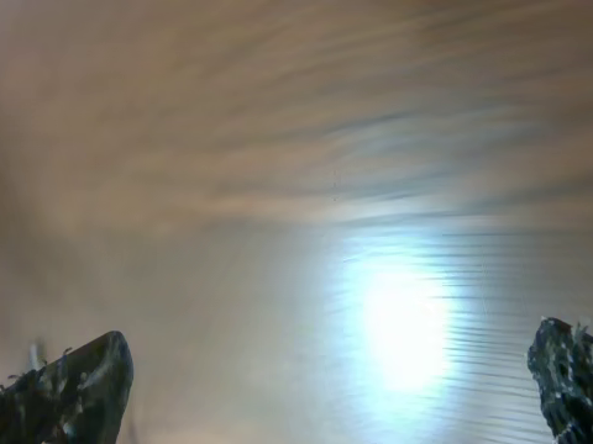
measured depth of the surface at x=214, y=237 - 25.3 cm
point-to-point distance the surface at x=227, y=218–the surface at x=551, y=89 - 17.6 cm
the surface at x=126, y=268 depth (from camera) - 30.4 cm
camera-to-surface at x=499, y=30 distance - 14.9 cm
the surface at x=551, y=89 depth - 14.7 cm
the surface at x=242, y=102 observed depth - 21.2 cm
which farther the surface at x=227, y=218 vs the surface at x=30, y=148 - the surface at x=30, y=148
